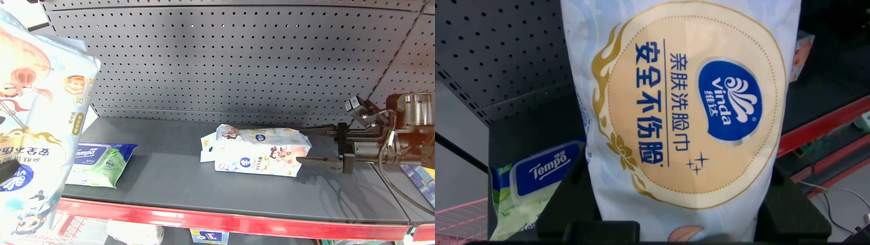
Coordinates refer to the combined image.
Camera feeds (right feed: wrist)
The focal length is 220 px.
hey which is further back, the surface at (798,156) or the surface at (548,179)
the surface at (798,156)

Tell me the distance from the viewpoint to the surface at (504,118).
18.4 inches

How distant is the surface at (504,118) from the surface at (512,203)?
10.1 inches

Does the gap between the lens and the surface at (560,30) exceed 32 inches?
no

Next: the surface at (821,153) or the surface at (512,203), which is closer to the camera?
the surface at (512,203)

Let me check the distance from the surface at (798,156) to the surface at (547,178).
33.8 inches

